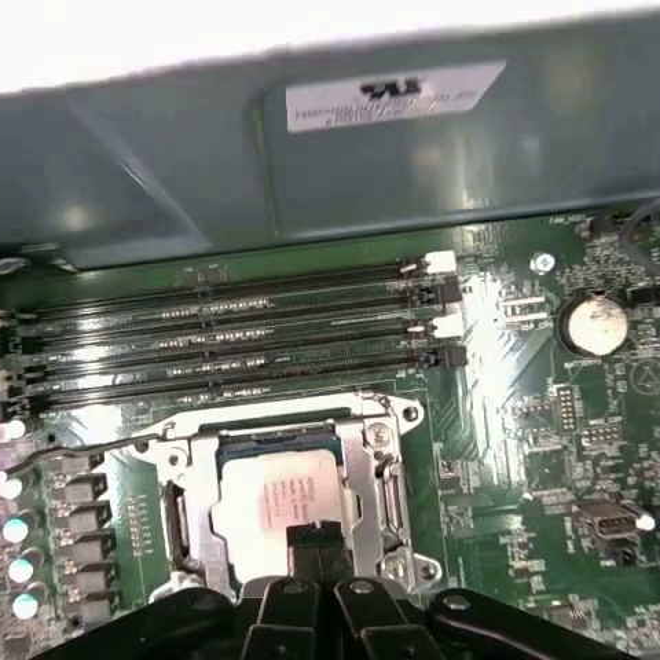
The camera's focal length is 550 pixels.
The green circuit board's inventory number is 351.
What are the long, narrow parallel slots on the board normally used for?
They hold memory modules for the computer.

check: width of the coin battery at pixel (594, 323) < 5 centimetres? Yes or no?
Yes

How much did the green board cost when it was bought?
The photo doesn't show what the board cost, so I can't tell.

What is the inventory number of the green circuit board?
It is 351.

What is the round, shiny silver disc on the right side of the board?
Battery

